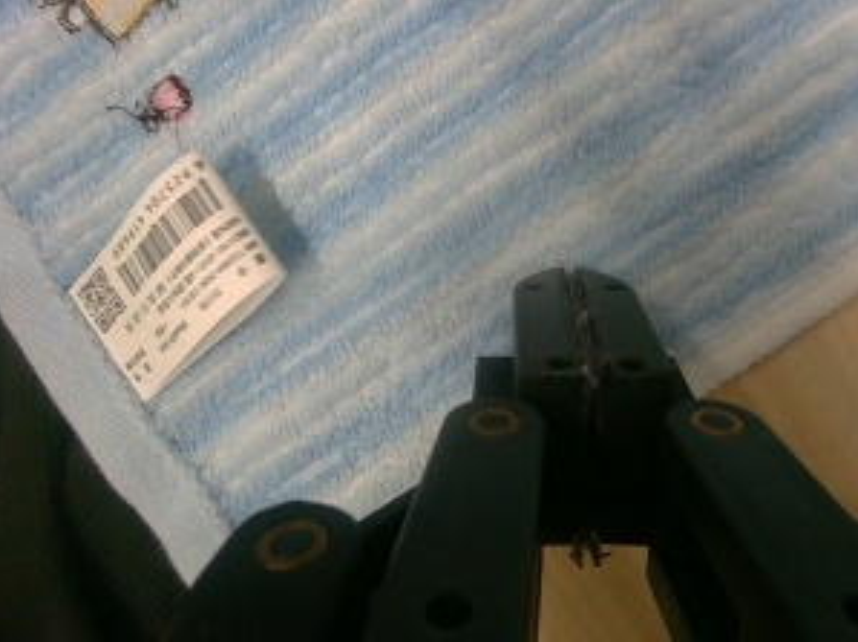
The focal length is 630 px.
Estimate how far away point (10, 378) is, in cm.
15.7
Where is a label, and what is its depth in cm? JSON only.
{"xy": [177, 266], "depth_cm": 13.5}
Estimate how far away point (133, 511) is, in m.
0.152
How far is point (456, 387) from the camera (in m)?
0.138
